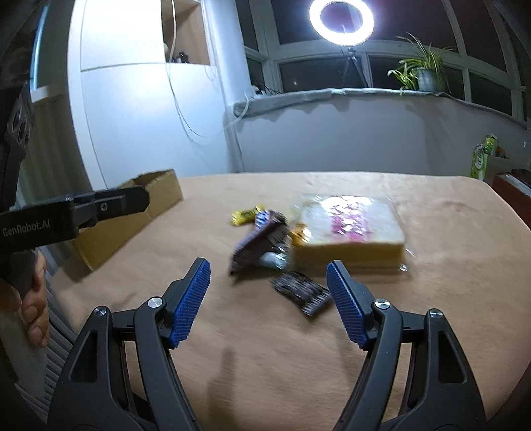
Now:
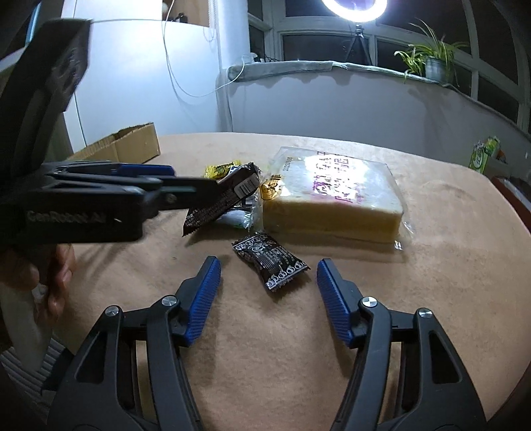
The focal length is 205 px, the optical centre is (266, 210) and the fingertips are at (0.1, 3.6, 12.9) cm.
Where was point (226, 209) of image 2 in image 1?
[262, 253]
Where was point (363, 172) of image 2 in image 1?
[371, 209]
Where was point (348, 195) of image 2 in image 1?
[359, 233]
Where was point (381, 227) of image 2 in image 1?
[388, 255]
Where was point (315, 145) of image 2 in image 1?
[327, 181]
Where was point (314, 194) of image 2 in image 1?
[332, 236]
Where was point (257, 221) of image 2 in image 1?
[290, 263]
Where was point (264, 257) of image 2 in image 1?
[298, 290]
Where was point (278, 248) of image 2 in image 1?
[308, 281]
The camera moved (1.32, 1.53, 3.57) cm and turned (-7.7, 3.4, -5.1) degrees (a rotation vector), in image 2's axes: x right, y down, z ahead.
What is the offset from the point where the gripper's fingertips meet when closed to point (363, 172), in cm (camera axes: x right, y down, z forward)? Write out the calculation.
In image 1: (371, 209)
Lens distortion: too large to triangulate
Estimated depth ≈ 15.5 cm
Right of the camera ≈ 8.1 cm
Down from the camera ≈ -3.1 cm
Offset = (right, down, depth) - fingertips = (8.1, -3.1, 15.5) - (0.1, 3.6, 12.9) = (8.0, -6.7, 2.6) cm
Between the fingers? no
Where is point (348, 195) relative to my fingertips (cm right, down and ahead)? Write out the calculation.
In image 1: (359, 233)
Lens distortion: too large to triangulate
Estimated depth ≈ 13.5 cm
Right of the camera ≈ 5.7 cm
Down from the camera ≈ -1.0 cm
Offset = (right, down, depth) - fingertips = (5.7, -1.0, 13.5) - (0.1, 3.6, 12.9) = (5.6, -4.6, 0.6) cm
Between the fingers? no
